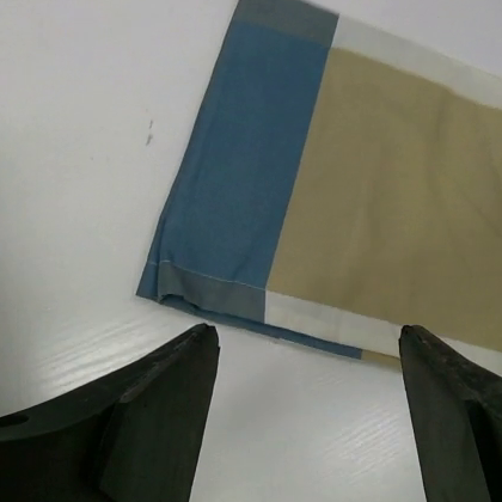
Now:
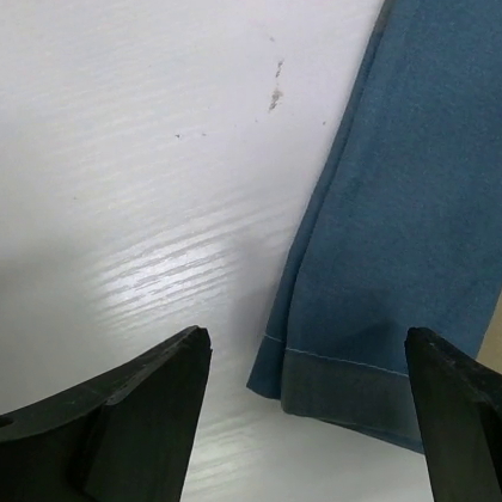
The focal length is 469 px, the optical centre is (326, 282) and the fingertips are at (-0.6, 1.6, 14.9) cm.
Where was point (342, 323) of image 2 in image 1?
[192, 251]
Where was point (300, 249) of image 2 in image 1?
[167, 211]
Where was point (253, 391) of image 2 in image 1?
[141, 296]
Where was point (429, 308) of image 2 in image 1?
[241, 243]
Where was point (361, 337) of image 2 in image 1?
[204, 259]
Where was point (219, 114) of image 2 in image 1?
[116, 146]
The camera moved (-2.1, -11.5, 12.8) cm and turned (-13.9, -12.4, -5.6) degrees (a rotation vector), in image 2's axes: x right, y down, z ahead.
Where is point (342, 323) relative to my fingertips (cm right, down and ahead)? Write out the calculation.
Same point in image 1: (192, 251)
Lens distortion: small
Corrected for the turn = (192, 251) rotated by (13.9, 12.4, 5.6) degrees = (303, 127)
Disparity in y = 127 - 323 = -196 px
Pixels from centre = 127 - 282 = -155 px
Depth = (focal length * move down - pixels from centre * move ahead) / disparity = (469 * (-11.5) - (-155) * 12.8) / (-196) = (-5393.5 - (-1984)) / (-196) = -3409.5 / (-196) = 17.4 cm
Right of the camera = (x - centre x) * depth / focal length = (342 - 326) * 17.4 / 469 = 0.6 cm
Down from the camera = (y - centre y) * depth / focal length = (323 - 282) * 17.4 / 469 = 1.5 cm
Offset = (right, down, depth) - fingertips = (0.6, 1.5, 17.4) - (-0.6, 1.6, 14.9) = (1.2, -0.1, 2.5) cm
Is that point where the fingertips would close? no
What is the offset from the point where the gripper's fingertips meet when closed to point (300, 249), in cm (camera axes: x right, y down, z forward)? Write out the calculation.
Same point in image 1: (167, 211)
Lens distortion: small
Corrected for the turn = (167, 211) rotated by (13.9, 12.4, 5.6) degrees = (280, 83)
Disparity in y = 83 - 249 = -166 px
Pixels from centre = 83 - 282 = -199 px
Depth = (focal length * move down - pixels from centre * move ahead) / disparity = (469 * (-11.5) - (-199) * 12.8) / (-166) = (-5393.5 - (-2547.2)) / (-166) = -2846.3 / (-166) = 17.1 cm
Right of the camera = (x - centre x) * depth / focal length = (300 - 326) * 17.1 / 469 = -0.9 cm
Down from the camera = (y - centre y) * depth / focal length = (249 - 282) * 17.1 / 469 = -1.2 cm
Offset = (right, down, depth) - fingertips = (-0.9, -1.2, 17.1) - (-0.6, 1.6, 14.9) = (-0.3, -2.8, 2.2) cm
Is that point where the fingertips would close? no
